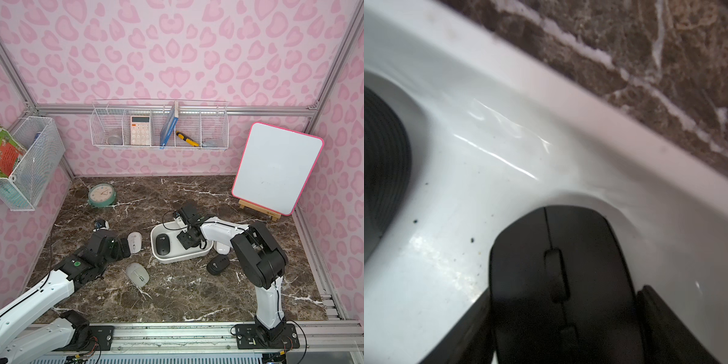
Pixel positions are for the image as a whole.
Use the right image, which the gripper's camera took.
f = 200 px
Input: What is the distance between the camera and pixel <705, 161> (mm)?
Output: 99 mm
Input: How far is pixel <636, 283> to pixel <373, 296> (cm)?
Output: 12.5 cm
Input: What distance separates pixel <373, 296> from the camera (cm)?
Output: 10.1 cm
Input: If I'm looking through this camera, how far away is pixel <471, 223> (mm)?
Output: 99 mm
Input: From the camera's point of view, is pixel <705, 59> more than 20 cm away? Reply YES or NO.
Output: NO
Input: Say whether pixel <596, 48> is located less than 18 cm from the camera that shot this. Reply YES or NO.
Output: YES
